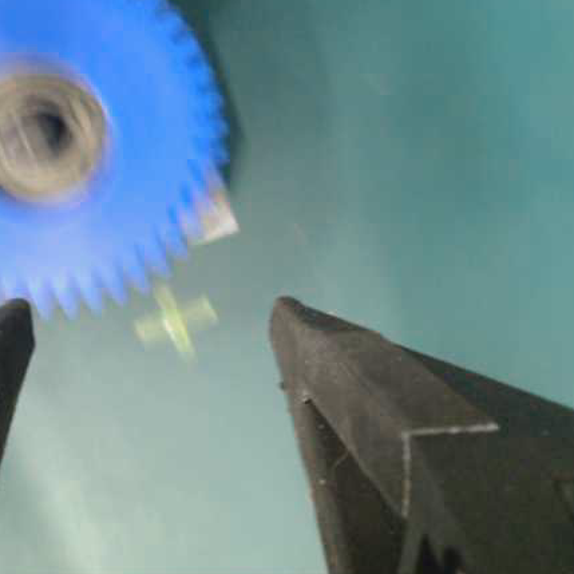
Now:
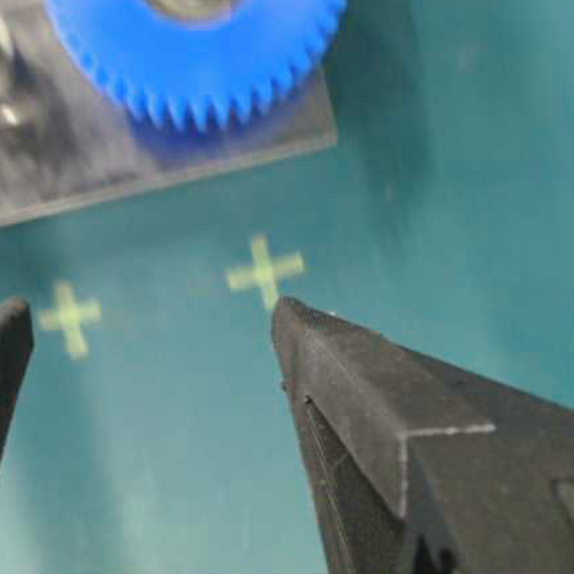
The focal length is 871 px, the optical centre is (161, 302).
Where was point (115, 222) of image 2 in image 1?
hidden
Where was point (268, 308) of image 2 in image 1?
[182, 354]
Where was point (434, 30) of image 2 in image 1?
[346, 51]
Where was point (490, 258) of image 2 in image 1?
[410, 291]
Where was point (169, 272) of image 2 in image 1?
[76, 333]
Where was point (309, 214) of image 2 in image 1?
[217, 264]
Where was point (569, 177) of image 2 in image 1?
[497, 201]
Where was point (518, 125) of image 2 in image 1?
[442, 150]
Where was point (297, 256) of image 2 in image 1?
[208, 306]
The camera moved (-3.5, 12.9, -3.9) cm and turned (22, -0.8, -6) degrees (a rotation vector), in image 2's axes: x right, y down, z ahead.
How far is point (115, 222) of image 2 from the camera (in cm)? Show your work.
Match in image 1: hidden, so can't triangulate
Depth by eye ≈ 31.2 cm
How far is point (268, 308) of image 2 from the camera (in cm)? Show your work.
Match in image 1: (182, 354)
Lens distortion: small
Corrected for the turn = (182, 354) rotated by (-22, 0.8, 6) degrees = (172, 718)
Parallax in y = 718 - 308 = 410 px
Pixels from centre = 718 - 302 = 416 px
Depth = (focal length × move down - pixels from centre × move ahead) / parallax = (871 × 12.9 - 416 × (-3.9)) / 410 = (11235.9 - (-1622.4)) / 410 = 12858.3 / 410 = 31.4 cm
